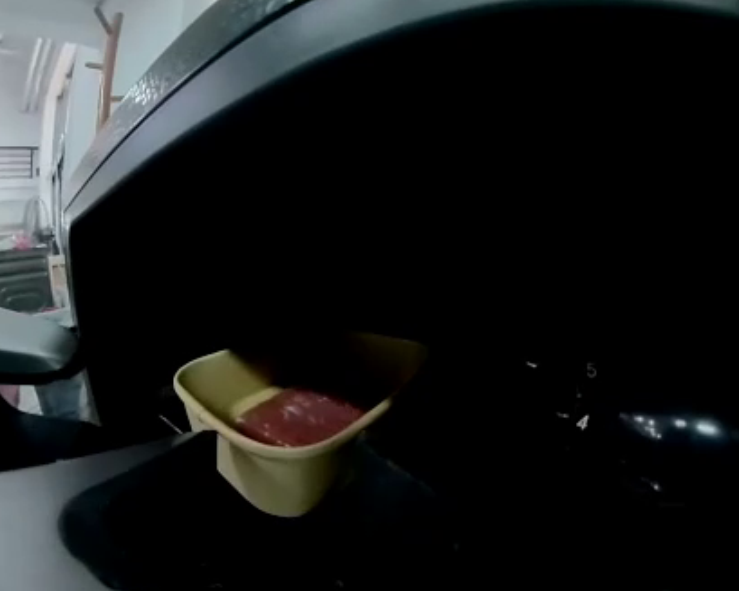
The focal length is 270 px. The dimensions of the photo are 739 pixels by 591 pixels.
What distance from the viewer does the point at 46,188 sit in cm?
255.2

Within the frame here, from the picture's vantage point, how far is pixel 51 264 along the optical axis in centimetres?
105.3

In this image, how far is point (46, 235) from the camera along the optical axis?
140.5 cm

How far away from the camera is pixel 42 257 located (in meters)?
0.967

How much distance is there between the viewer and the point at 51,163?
2601 millimetres

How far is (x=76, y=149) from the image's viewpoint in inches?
50.10
